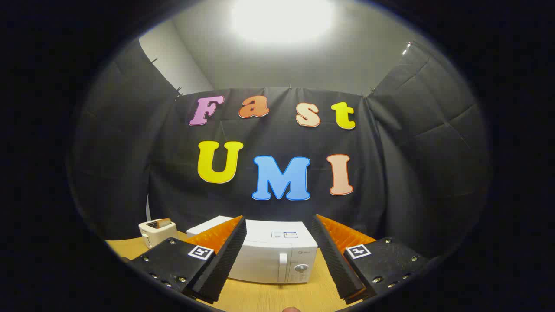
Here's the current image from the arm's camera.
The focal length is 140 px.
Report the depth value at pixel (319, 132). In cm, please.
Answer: about 88.5 cm
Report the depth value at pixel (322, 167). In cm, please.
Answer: about 81.8 cm
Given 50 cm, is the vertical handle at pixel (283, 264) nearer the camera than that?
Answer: yes
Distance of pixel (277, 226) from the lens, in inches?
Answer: about 18.9 in
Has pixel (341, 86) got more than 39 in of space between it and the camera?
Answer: yes
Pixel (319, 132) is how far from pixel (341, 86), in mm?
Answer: about 1577 mm
